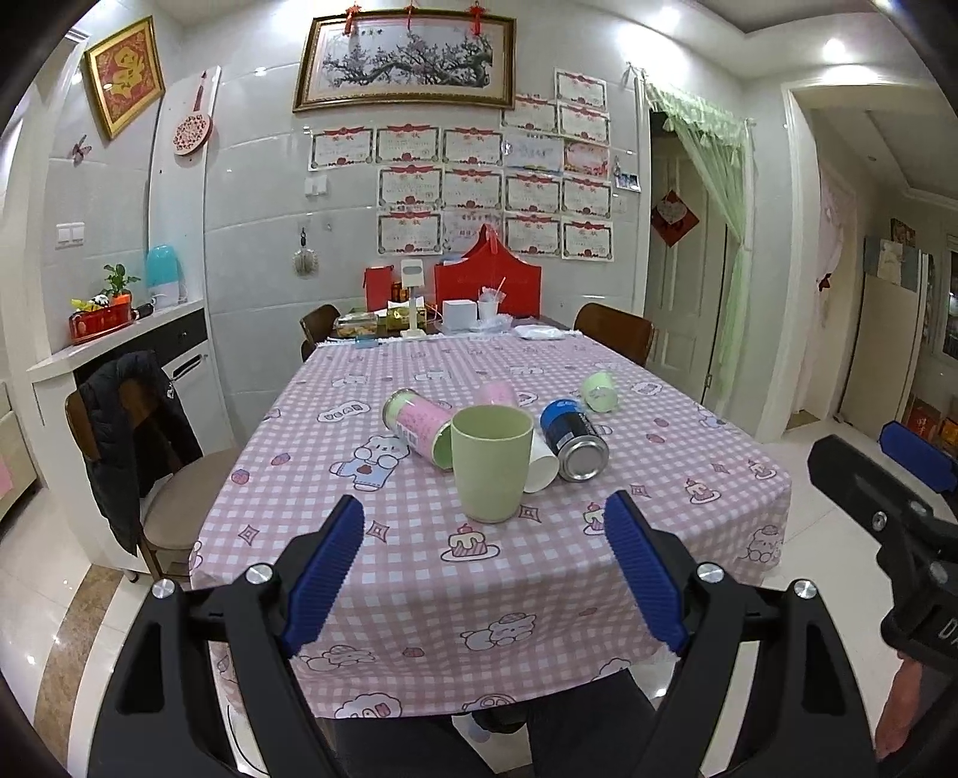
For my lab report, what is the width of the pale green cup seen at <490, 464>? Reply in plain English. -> Close to 73 millimeters.
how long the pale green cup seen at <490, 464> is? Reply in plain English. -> Around 124 millimeters, longest side.
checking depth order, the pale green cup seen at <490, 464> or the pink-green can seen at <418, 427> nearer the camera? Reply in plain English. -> The pale green cup is closest.
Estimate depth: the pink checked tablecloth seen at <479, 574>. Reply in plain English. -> Close to 304 millimeters.
